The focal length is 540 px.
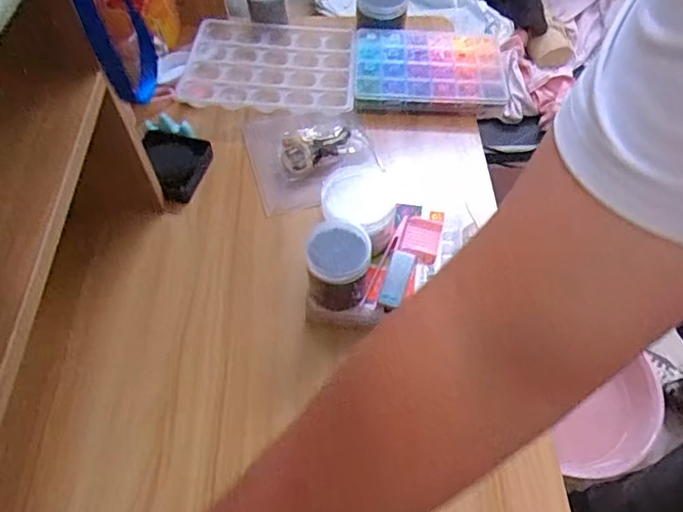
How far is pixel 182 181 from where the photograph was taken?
1.936 ft

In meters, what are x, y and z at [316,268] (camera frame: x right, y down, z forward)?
(-0.020, 0.010, 0.438)

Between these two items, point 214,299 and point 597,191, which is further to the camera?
point 214,299

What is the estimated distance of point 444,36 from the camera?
0.687 metres

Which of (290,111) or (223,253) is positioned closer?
(223,253)

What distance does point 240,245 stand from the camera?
56.7 cm

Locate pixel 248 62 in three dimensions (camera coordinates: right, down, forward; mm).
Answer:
(-118, -245, 674)

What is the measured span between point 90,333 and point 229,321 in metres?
0.123

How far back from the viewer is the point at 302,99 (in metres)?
0.632

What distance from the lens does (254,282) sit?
1.848ft

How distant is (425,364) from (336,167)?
0.361 metres

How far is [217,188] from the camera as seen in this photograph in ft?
1.951

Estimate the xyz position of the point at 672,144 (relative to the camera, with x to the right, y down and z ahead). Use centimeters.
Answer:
(11.9, -4.0, 18.5)

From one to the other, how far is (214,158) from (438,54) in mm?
311

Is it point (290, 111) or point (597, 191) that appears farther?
point (290, 111)

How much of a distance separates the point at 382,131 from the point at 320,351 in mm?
275

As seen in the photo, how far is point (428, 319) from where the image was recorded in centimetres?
28.0

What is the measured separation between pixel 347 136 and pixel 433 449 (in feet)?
1.323

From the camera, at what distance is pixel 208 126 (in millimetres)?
631

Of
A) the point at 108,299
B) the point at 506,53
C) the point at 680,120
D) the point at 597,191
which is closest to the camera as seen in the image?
the point at 680,120

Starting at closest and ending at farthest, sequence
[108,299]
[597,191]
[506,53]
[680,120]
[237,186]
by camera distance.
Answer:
[680,120] → [597,191] → [108,299] → [237,186] → [506,53]

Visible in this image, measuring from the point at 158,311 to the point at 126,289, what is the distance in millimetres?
38

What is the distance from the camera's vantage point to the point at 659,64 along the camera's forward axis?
0.617ft
